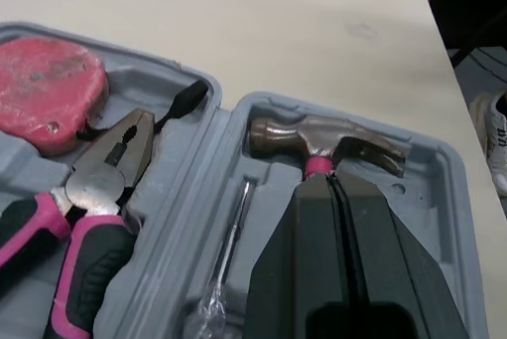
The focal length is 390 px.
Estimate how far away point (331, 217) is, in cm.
7.3
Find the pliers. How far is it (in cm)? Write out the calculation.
Pixel: (29, 229)
Edge pixels: (3, 213), (122, 265)
Size in pixels = √((122 − 3)² + (265 − 213)²) = 130 px
Real size ≈ 4.7 cm
Depth = focal length × real size / size in pixels = 390 × 4.7 / 130 = 14.1 cm
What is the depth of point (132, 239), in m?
0.145
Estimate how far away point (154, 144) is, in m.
0.176
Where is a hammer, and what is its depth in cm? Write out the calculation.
Pixel: (317, 139)
Edge pixels: (250, 149), (394, 144)
Size in pixels = √((394 − 250)² + (149 − 144)²) = 144 px
Real size ≈ 7.0 cm
Depth = focal length × real size / size in pixels = 390 × 7.0 / 144 = 19.0 cm
